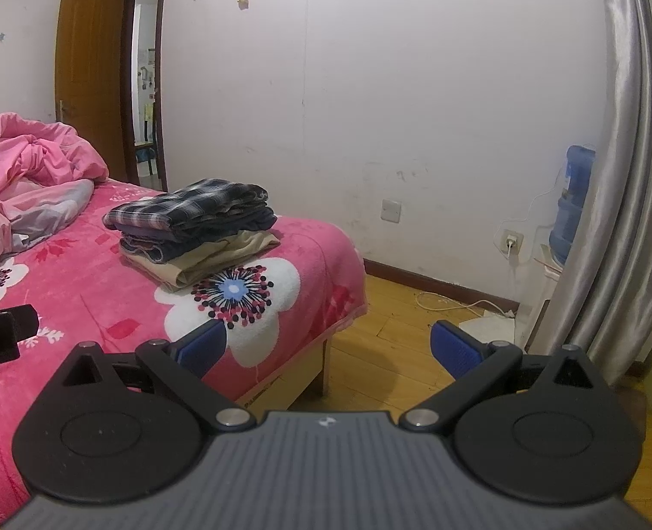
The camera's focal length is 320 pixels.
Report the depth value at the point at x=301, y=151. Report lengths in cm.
144.2 cm
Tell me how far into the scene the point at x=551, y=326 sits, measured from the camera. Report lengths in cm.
84.0 cm
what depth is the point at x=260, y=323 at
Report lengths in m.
0.464 m
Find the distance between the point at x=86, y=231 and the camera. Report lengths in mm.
652 mm
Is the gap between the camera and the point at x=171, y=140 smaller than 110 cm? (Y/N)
N
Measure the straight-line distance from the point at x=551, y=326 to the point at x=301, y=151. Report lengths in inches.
50.1 in
